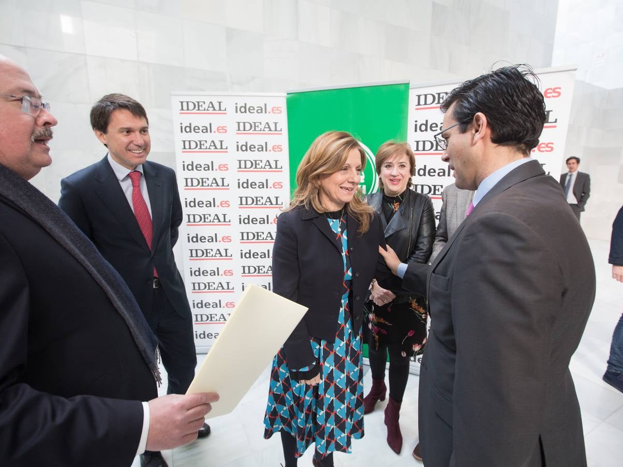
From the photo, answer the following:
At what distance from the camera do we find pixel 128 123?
183cm

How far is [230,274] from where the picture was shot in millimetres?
3075

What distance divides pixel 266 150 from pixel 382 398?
232 cm

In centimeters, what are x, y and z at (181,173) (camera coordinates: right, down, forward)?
(-118, -55, 287)

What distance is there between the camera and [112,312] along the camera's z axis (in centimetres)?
89

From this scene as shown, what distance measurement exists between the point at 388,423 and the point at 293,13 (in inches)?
180

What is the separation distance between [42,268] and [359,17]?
5082mm

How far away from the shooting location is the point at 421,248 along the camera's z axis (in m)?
2.15

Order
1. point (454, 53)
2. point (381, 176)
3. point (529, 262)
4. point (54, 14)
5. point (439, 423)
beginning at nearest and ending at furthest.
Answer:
point (529, 262)
point (439, 423)
point (381, 176)
point (54, 14)
point (454, 53)

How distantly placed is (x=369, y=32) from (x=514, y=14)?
3.79 meters

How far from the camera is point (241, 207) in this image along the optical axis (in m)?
2.98

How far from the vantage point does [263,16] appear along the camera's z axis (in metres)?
3.85

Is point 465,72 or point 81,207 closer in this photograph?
point 81,207

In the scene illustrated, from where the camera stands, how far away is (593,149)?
29.0 ft

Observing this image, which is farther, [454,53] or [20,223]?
[454,53]

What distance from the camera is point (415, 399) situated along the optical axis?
2535 mm

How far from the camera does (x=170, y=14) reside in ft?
11.3

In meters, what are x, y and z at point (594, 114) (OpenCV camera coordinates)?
(7.90, -3.33, 8.73)

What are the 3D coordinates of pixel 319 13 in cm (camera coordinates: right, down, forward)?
(11, -293, 417)

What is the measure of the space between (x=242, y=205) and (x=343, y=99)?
1322mm

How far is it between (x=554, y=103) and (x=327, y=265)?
2.00m

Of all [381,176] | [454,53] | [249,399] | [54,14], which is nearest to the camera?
[381,176]
